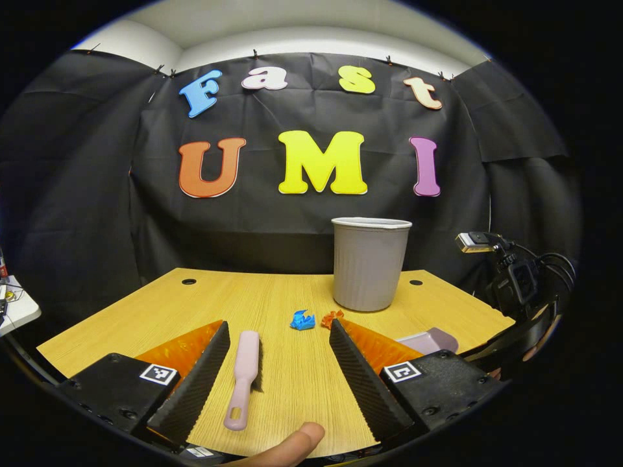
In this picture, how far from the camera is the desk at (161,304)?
13.7 in
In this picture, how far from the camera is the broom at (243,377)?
6.2 in
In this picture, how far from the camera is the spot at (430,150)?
25.9 in
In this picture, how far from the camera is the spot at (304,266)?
27.4 in
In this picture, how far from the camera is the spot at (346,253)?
16.3 in
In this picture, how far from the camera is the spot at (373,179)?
26.7 in
